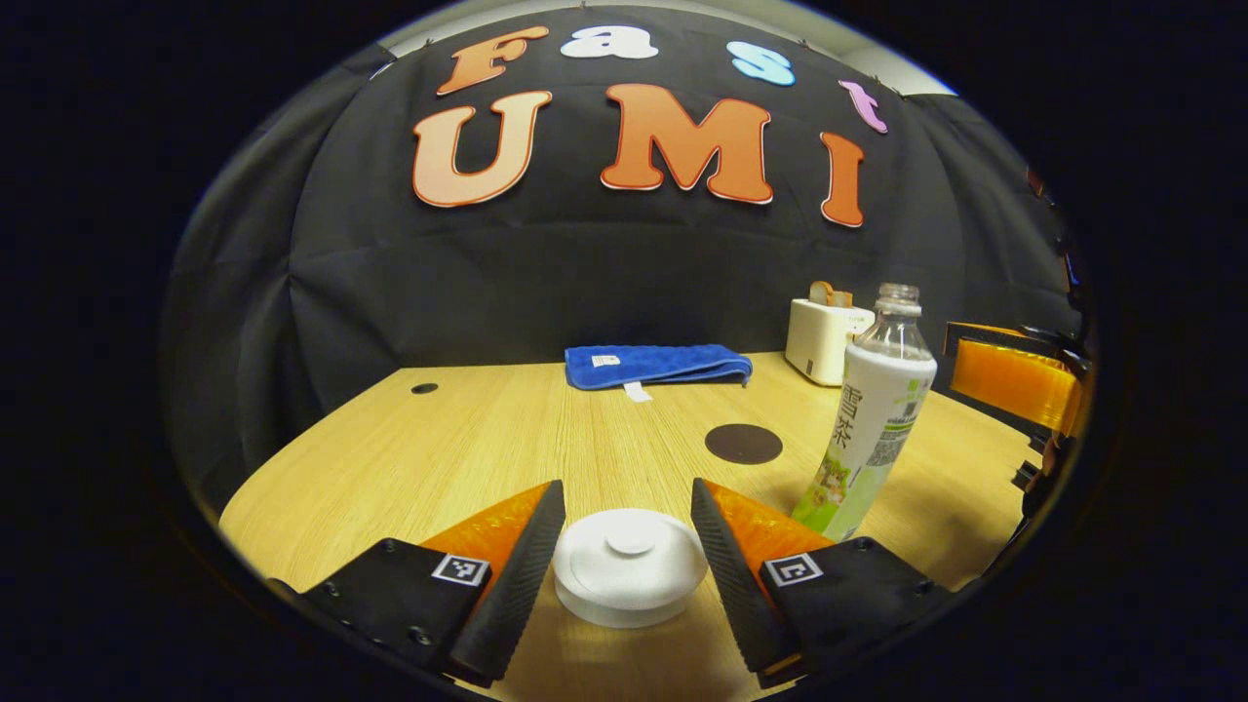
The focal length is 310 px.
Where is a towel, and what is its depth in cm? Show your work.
Location: (658, 364)
Edges: (567, 368), (750, 362)
Size in pixels = sqrt((750 - 567)^2 + (368 - 362)^2) = 183 px
Actual size: about 35.0 cm
Distance = focal length * actual size / size in pixels = 310 * 35.0 / 183 = 59.3 cm
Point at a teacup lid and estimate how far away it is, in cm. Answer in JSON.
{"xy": [629, 564], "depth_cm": 12.2}
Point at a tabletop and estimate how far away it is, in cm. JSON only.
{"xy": [468, 439], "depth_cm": 36.8}
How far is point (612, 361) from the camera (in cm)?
61.8
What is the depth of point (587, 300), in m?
0.626
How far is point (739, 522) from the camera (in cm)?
9.9
